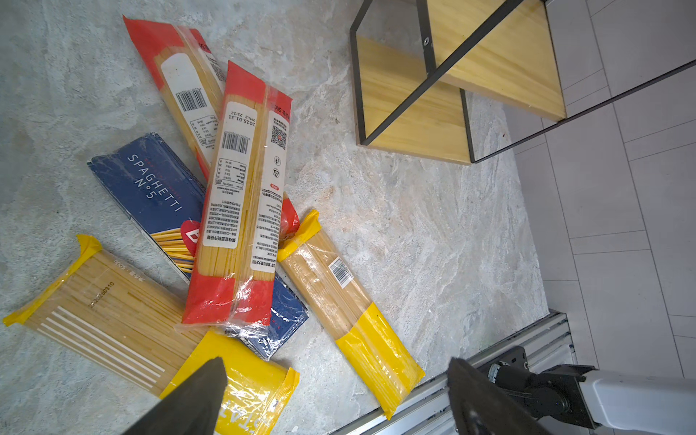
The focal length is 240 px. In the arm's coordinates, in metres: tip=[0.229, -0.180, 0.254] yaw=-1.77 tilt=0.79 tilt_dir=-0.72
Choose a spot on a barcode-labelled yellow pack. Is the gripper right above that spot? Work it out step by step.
Barcode-labelled yellow pack: at (350, 312)
Where the gripper would land: (258, 309)
Error right in the picture ≈ 0.128 m
Error up in the picture ≈ -0.012 m
Picture right, in the arm's axes = (cos(yaw), sin(yaw)) = (cos(-1.77), sin(-1.77)) = (-0.198, -0.980)
Picture up, in the arm's axes = (-sin(yaw), cos(yaw)) = (0.980, -0.198)
Move = error right · picture right + error up · picture up = 0.128 · (-0.198, -0.980) + (-0.012) · (0.980, -0.198) = (-0.037, -0.123) m
Goal = tip + move = (0.229, -0.180) + (-0.037, -0.123) = (0.192, -0.303) m
Length of the move = √((-0.037)² + (-0.123)²) = 0.128 m
Lined up (within 0.02 m)? 0.128 ≥ 0.02, so no
